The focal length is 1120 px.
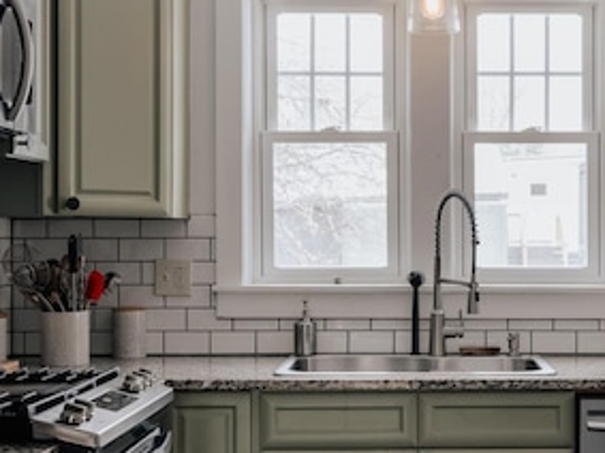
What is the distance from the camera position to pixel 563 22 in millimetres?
3893

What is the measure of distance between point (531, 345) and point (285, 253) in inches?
36.2

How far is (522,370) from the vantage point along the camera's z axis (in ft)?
11.7

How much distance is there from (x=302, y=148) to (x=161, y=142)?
0.58m

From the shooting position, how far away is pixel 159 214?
11.8 feet

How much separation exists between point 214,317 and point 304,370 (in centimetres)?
43

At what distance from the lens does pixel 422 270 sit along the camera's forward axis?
383cm

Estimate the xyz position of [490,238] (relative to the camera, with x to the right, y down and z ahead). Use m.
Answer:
(0.66, 0.04, 3.88)

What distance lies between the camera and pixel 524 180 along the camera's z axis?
3878 millimetres

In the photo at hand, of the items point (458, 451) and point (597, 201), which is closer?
point (458, 451)

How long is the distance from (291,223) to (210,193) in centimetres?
31

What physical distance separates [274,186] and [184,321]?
56 cm

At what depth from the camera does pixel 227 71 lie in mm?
3841

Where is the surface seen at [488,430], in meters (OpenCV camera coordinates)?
(0.53, 0.58, 3.13)

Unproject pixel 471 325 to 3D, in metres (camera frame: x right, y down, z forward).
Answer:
(0.57, 0.34, 3.77)

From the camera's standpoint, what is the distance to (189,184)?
3.84 m

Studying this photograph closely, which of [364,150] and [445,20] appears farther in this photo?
[364,150]

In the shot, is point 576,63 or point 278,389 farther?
point 576,63

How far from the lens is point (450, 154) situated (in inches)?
150

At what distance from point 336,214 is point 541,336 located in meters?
0.83

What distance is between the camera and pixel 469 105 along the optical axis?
3888 mm
